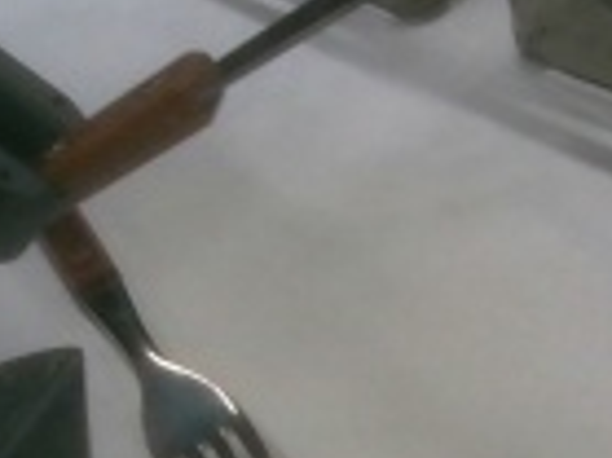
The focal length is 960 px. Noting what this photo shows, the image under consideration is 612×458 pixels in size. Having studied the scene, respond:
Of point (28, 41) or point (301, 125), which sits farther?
point (28, 41)

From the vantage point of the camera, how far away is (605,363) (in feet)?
0.70

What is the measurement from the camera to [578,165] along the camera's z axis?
25.7 centimetres

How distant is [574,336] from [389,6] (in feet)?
0.48

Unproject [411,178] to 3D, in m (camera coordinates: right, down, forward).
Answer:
(0.030, -0.014, 0.271)

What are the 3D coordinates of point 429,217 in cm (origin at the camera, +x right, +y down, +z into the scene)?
(3.3, -0.2, 25.9)

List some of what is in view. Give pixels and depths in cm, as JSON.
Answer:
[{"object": "knife handle", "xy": [138, 125], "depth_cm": 16.8}]

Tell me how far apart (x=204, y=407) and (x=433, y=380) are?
0.06 m

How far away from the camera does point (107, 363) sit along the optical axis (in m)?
0.26

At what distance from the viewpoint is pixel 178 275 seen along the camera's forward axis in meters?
0.27

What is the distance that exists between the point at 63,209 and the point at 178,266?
0.303ft

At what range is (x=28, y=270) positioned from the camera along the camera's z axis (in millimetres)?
288

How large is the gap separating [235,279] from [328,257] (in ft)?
0.09

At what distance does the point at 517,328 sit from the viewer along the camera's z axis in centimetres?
22.6

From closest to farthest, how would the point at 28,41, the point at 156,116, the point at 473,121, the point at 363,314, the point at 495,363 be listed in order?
1. the point at 156,116
2. the point at 495,363
3. the point at 363,314
4. the point at 473,121
5. the point at 28,41

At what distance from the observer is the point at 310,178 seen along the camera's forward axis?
0.28 m

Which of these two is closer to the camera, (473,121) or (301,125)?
(473,121)

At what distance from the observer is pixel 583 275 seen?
0.759 ft
